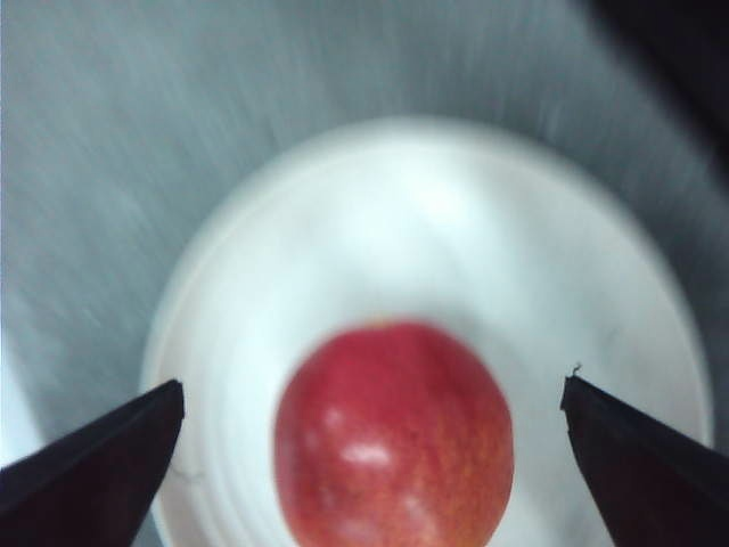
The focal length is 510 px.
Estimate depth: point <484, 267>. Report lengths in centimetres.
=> About 21.3 centimeters
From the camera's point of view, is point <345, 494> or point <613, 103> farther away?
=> Point <613, 103>
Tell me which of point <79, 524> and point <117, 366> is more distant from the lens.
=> Point <117, 366>
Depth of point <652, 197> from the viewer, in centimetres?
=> About 21.0 centimeters
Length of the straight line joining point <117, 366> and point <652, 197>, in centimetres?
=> About 23.6 centimeters
